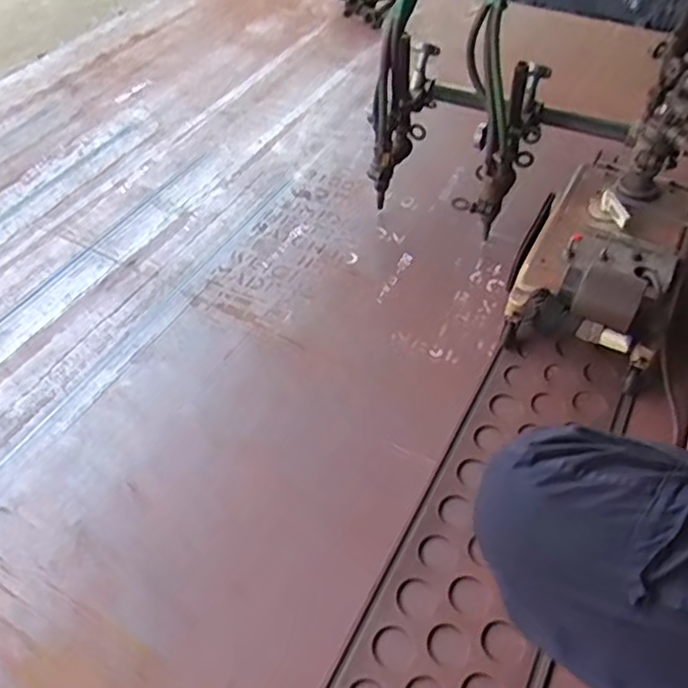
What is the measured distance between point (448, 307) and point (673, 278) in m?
0.319

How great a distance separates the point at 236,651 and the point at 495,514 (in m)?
0.364

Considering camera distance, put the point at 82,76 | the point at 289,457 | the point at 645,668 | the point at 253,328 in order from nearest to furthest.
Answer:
the point at 645,668, the point at 289,457, the point at 253,328, the point at 82,76

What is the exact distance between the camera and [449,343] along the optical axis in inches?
38.48

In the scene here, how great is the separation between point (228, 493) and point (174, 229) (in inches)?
21.60

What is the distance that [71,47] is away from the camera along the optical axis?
67.29 inches

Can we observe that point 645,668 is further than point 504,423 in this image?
No

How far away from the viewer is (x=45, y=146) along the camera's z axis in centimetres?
137.5

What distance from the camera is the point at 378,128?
112.4 centimetres

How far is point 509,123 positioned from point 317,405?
530 mm

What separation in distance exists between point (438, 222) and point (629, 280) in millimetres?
426

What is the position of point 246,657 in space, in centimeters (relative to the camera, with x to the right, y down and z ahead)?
(-10.3, 33.0, 69.1)

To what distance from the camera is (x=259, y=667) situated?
0.685 metres

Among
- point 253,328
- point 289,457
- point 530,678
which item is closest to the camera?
point 530,678

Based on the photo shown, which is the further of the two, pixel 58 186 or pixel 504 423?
pixel 58 186

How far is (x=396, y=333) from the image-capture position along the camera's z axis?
3.274ft

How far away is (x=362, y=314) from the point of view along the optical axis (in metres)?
1.033

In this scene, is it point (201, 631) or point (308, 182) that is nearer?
point (201, 631)

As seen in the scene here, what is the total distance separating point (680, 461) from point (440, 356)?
47.6cm

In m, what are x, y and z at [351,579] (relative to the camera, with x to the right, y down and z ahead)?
(0.009, 0.267, 0.743)

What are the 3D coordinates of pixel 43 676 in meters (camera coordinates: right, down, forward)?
(-0.311, 0.344, 0.679)

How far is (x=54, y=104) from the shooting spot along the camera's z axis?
1.501m

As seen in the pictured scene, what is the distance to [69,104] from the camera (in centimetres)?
150.0
